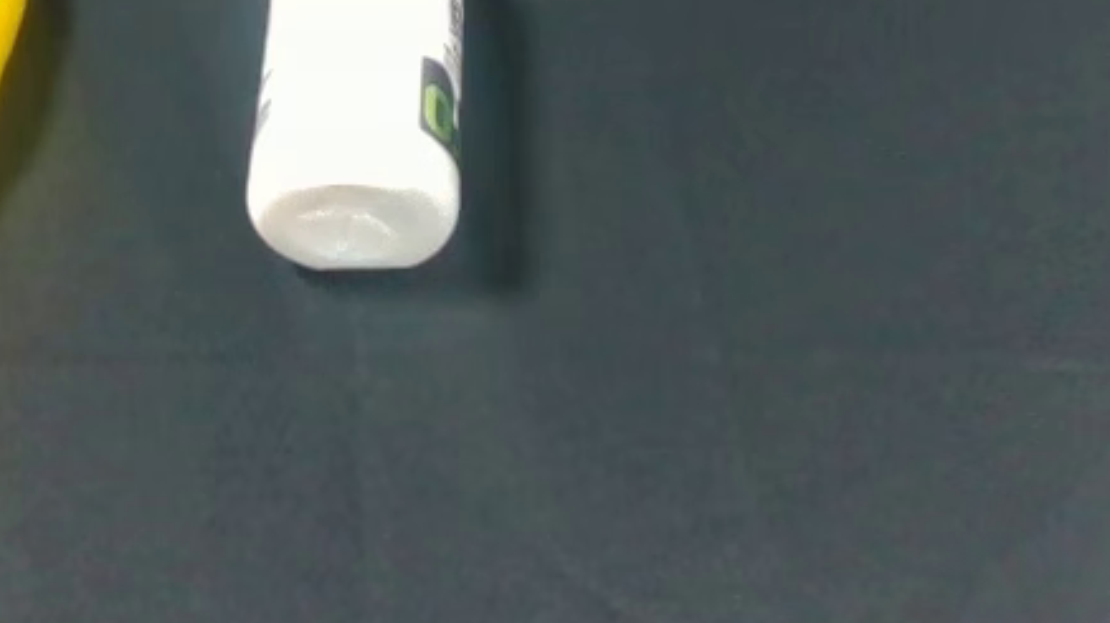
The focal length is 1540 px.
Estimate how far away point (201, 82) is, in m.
0.495
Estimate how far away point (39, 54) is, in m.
0.502
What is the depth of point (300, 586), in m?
0.387
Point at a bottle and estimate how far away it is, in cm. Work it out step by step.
Location: (353, 148)
Edges: (267, 37), (459, 41)
Apparent span = √((459 - 267)² + (41 - 37)²) = 192 px
True span ≈ 5.6 cm
Distance = focal length × true span / apparent span = 1540 × 5.6 / 192 = 44.9 cm
